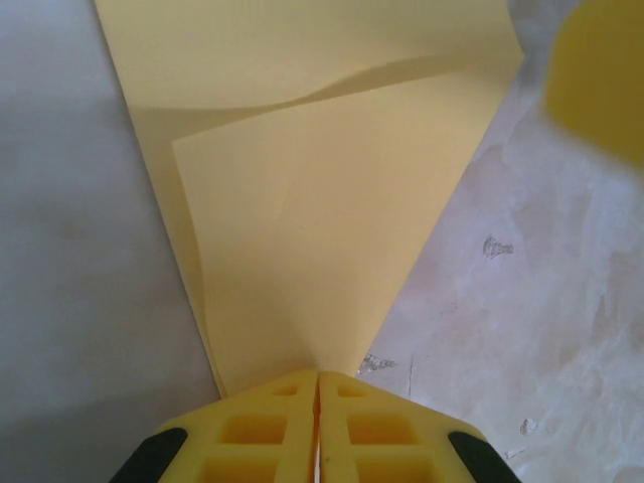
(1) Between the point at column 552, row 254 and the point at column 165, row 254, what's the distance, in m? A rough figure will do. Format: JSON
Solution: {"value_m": 0.13}
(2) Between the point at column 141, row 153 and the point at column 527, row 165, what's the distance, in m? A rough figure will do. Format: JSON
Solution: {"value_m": 0.11}
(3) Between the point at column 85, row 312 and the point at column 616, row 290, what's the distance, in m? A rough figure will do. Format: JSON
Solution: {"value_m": 0.19}
